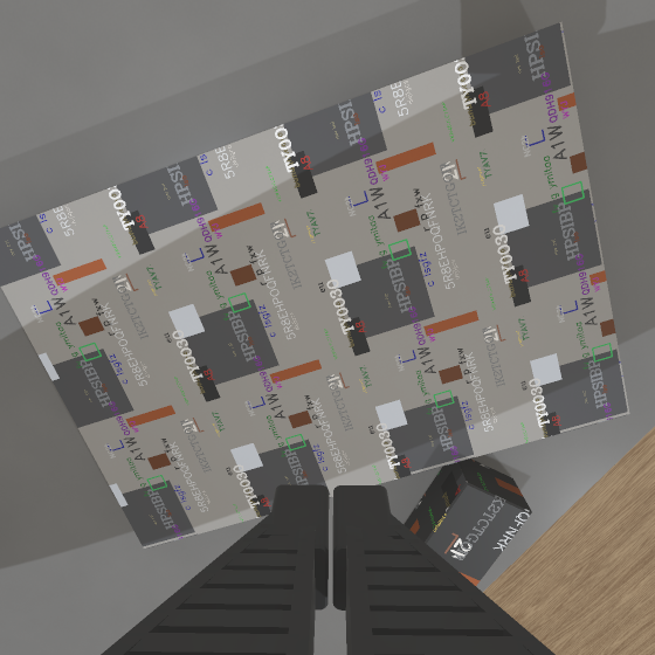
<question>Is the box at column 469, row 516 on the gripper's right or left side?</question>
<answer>Right.</answer>
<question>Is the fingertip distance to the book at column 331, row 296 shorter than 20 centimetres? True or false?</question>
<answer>True.</answer>
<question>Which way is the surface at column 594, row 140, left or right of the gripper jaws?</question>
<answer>Right.</answer>
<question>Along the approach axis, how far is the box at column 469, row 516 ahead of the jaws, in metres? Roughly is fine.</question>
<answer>0.10 metres.</answer>
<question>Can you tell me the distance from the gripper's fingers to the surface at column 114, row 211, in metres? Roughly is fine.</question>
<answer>0.15 metres.</answer>
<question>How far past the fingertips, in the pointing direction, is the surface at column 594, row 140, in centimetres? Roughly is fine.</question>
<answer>13 centimetres.</answer>
